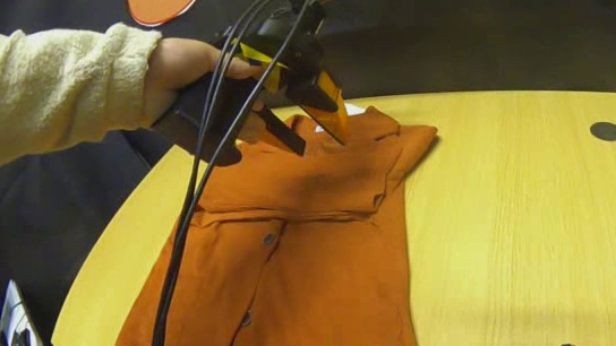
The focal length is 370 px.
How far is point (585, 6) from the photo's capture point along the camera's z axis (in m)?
0.40

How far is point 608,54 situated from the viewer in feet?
1.43

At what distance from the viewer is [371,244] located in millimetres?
416

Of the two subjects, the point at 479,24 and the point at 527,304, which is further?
the point at 479,24

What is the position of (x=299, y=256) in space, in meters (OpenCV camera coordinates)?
(-0.014, 0.113, 0.444)

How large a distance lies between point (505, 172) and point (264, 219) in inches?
13.64

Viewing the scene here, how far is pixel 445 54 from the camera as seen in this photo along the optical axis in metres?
0.59

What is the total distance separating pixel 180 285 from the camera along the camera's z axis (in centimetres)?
49.4

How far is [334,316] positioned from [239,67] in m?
0.28

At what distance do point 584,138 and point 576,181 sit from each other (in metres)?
0.12

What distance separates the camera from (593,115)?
0.46 m

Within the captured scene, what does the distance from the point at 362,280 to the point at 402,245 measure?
0.220 feet

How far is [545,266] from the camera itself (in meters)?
0.30

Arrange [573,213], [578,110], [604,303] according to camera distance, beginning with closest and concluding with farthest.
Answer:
[604,303]
[573,213]
[578,110]

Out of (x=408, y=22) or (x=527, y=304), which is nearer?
(x=527, y=304)

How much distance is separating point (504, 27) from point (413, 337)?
1.782 ft

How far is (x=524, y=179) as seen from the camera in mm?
411

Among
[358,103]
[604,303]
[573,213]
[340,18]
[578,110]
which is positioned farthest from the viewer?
[358,103]

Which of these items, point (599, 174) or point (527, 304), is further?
point (599, 174)

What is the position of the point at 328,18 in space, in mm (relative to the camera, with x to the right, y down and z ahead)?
(11, -315, 621)

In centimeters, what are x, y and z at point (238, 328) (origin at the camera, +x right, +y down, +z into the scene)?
(-9.5, 18.9, 38.2)

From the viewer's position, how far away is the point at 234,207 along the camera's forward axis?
1.837ft

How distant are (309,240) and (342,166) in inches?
5.96
